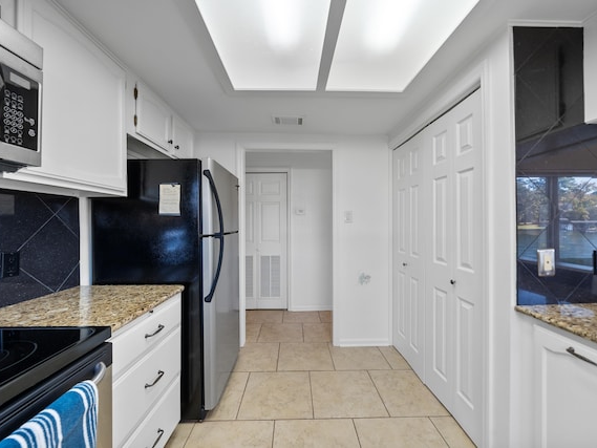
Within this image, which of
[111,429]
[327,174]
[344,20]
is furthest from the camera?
[327,174]

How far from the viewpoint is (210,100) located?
6.86ft

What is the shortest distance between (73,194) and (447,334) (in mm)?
2425

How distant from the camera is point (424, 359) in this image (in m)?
2.14

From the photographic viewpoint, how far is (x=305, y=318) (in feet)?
12.2

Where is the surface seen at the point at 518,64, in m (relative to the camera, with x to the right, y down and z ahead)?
(1.03, -0.74, 1.27)

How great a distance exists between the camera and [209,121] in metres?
2.51

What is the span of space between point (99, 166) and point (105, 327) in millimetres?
846

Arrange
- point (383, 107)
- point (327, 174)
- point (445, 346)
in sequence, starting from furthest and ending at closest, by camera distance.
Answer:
point (327, 174) → point (383, 107) → point (445, 346)

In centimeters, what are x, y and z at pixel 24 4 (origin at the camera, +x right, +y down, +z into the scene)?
(-102, -82, 106)

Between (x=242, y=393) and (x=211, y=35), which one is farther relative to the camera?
(x=242, y=393)

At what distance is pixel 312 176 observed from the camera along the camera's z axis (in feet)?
13.3

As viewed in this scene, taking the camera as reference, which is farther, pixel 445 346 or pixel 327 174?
pixel 327 174

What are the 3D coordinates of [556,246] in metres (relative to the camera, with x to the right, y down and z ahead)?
(1.21, 0.10, 1.26)

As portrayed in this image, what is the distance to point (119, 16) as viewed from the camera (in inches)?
49.6

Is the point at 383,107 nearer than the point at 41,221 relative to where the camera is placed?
No

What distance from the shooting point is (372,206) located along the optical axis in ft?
9.43

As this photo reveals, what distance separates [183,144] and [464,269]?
7.92ft

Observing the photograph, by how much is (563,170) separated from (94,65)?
2.33m

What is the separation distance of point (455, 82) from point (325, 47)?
85 centimetres

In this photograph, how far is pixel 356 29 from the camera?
1477mm

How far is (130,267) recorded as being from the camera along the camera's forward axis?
1.73 m

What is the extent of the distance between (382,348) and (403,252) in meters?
1.03
